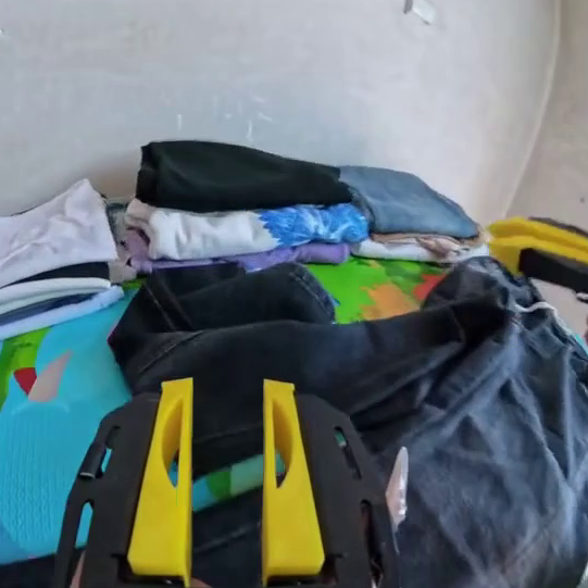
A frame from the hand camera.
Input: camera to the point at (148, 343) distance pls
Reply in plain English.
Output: 10.5 in or so.
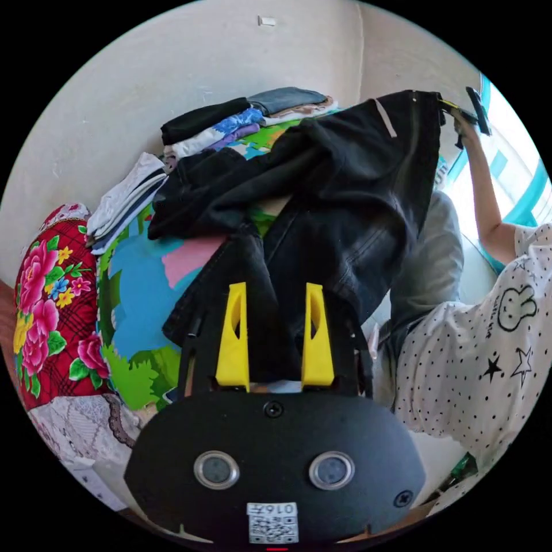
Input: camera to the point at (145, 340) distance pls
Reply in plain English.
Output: 10.3 in or so.
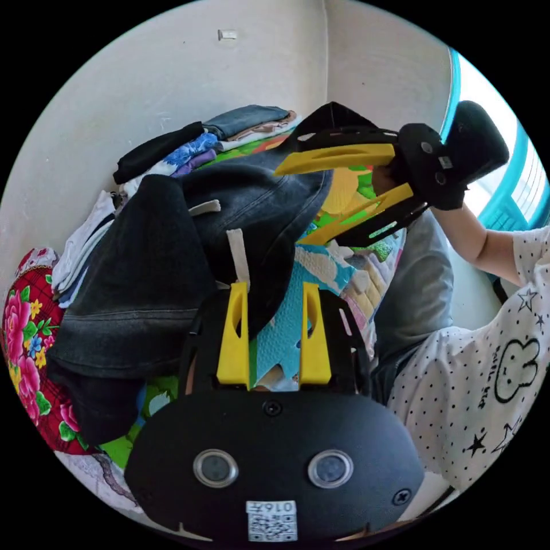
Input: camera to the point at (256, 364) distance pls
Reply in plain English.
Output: 8.0 in or so.
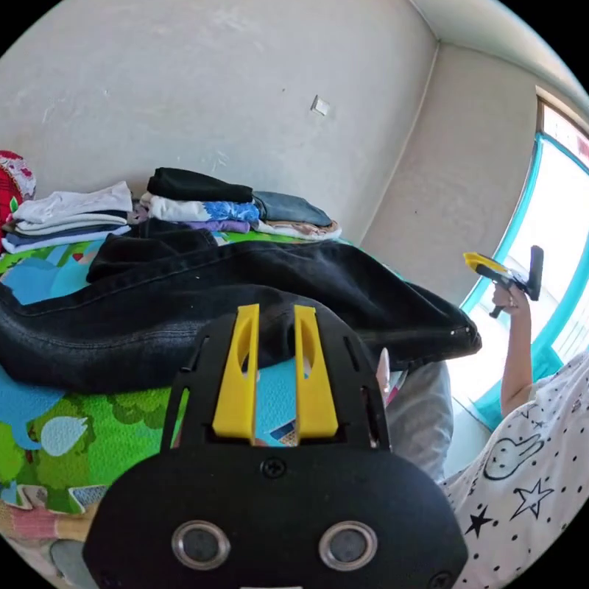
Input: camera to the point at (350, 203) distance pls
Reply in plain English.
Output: 60.7 in or so.
